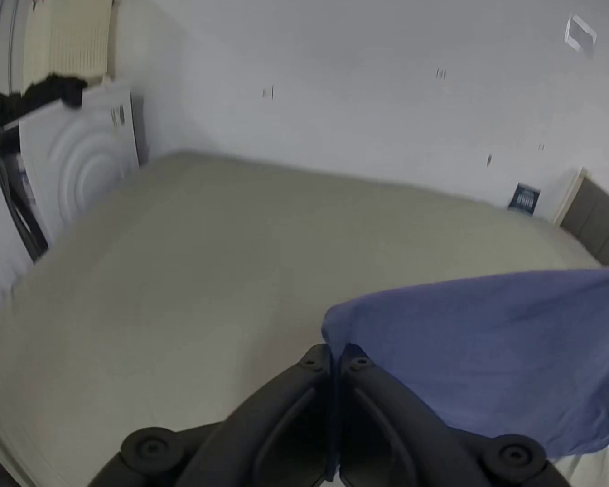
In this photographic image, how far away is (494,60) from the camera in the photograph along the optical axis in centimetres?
63.6

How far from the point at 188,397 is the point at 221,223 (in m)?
0.42

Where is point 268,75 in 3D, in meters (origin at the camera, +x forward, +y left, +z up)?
(0.837, 0.154, 0.631)

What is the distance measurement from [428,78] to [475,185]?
529 millimetres

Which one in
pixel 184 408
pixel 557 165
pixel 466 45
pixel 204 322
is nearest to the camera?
pixel 184 408

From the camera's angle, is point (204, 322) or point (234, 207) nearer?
point (204, 322)

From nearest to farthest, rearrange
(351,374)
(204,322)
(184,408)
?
(351,374) → (184,408) → (204,322)

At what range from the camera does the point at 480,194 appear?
98.4 centimetres

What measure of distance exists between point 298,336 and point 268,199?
0.46m

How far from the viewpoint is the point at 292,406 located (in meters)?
0.07

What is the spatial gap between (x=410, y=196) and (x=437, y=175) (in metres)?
0.23

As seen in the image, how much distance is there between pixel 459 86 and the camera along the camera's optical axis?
740 millimetres

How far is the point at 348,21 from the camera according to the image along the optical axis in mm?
676

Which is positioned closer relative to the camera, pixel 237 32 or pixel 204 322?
pixel 204 322

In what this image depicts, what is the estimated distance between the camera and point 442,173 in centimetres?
96.3

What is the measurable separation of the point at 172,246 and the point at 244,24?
0.84 m

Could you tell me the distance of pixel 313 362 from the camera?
9.5 cm

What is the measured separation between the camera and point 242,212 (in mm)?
678

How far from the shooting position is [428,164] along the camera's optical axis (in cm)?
95.3

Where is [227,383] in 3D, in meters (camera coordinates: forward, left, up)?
(0.331, 0.116, -0.201)

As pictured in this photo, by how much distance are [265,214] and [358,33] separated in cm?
72.6

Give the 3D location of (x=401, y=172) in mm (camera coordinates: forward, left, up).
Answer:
(992, -398, 299)

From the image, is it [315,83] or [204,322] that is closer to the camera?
[204,322]
